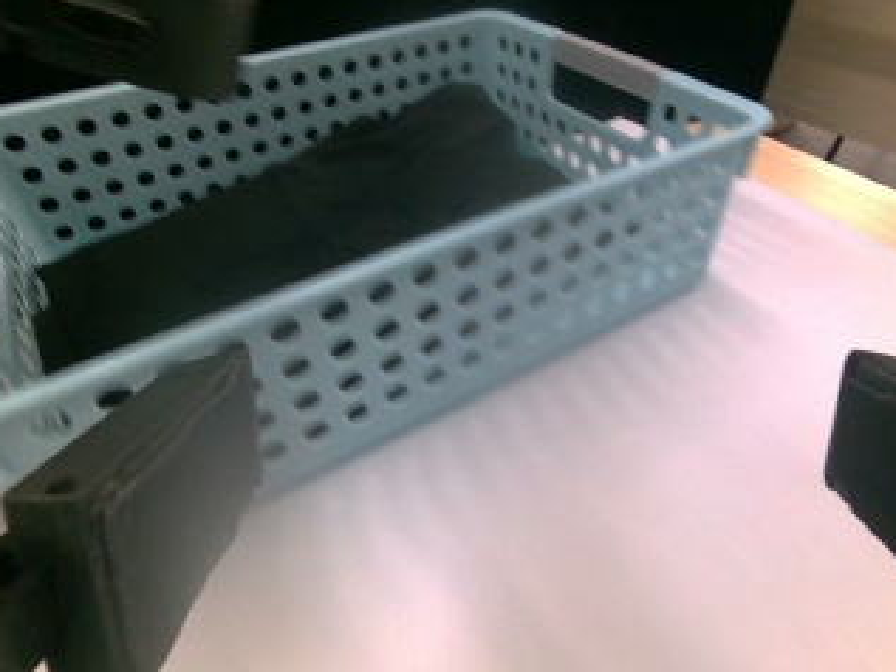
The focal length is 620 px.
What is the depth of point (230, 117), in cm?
32.5
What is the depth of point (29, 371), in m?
0.227
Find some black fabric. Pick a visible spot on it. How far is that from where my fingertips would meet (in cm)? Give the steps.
Where the fingertips would meet: pixel (533, 368), depth ≈ 11.2 cm
Black fabric: pixel (405, 173), depth ≈ 32.0 cm
Ahead = object depth - fingertip depth = 32.0 - 11.2 = 20.8 cm
Right of the fingertips ≈ -5.0 cm
Down from the fingertips ≈ -8.9 cm
Total distance = sqrt(ahead^2 + right^2 + down^2) = sqrt(20.8^2 + (-5.0)^2 + (-8.9)^2) = 23.2 cm
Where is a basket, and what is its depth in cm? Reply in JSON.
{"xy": [382, 340], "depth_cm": 19.7}
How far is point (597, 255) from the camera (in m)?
0.232
